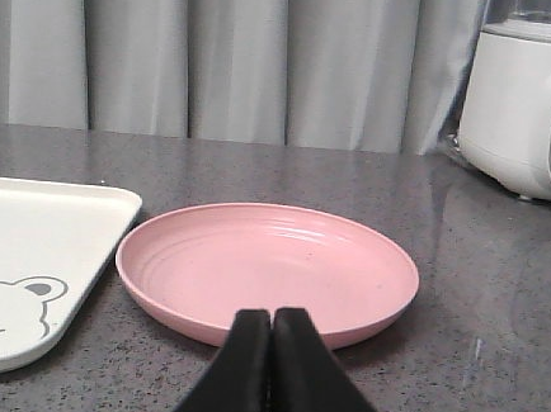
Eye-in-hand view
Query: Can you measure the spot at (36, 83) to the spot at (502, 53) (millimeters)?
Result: 553
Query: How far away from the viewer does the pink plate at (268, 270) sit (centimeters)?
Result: 44.7
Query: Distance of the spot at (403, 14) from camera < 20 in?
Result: No.
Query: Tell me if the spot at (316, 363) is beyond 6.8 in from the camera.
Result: No.
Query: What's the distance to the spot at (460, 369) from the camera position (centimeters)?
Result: 36.4
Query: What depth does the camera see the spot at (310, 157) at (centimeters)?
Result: 77.8
